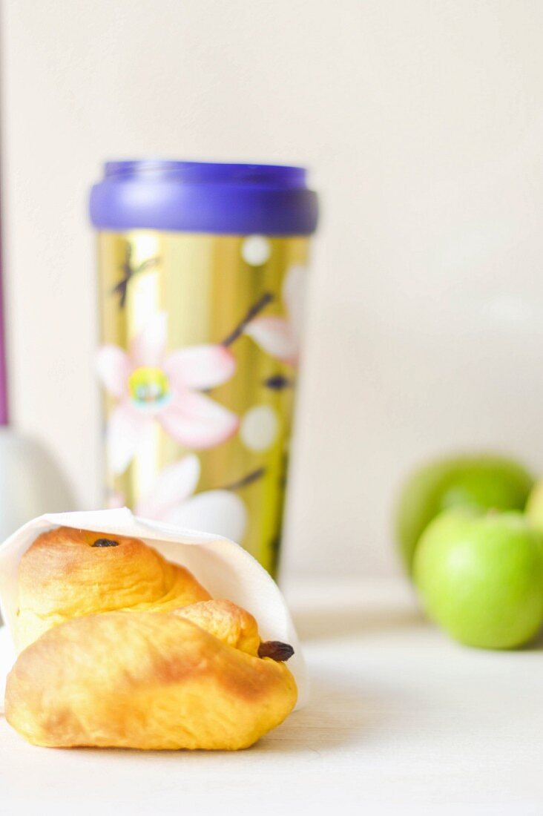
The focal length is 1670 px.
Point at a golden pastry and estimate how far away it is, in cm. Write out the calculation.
Position in the image: (150, 682)
Opposite edges: (8, 687), (290, 675)
Size in pixels = sqrt((290 - 8)^2 + (687 - 675)^2) = 282 px
Real size ≈ 9.4 cm
Distance = focal length * real size / size in pixels = 1670 * 9.4 / 282 = 55.7 cm
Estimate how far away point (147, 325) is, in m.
0.70
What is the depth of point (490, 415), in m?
0.82
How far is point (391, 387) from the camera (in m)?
0.82
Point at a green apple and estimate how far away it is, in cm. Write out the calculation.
Position in the image: (481, 577)
Opposite edges: (446, 512), (521, 644)
Size in pixels = sqrt((521 - 446)^2 + (644 - 512)^2) = 152 px
Real size ≈ 6.3 cm
Distance = focal length * real size / size in pixels = 1670 * 6.3 / 152 = 69.2 cm
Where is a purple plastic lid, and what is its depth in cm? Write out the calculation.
Position in the image: (204, 198)
Opposite edges: (91, 193), (317, 203)
Size in pixels = sqrt((317 - 91)^2 + (203 - 193)^2) = 226 px
Real size ≈ 9.2 cm
Distance = focal length * real size / size in pixels = 1670 * 9.2 / 226 = 68.0 cm
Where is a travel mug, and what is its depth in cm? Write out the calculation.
Position in the image: (201, 340)
Opposite edges: (197, 163), (204, 529)
Size in pixels = sqrt((204 - 197)^2 + (529 - 163)^2) = 366 px
Real size ≈ 15.3 cm
Distance = focal length * real size / size in pixels = 1670 * 15.3 / 366 = 69.8 cm
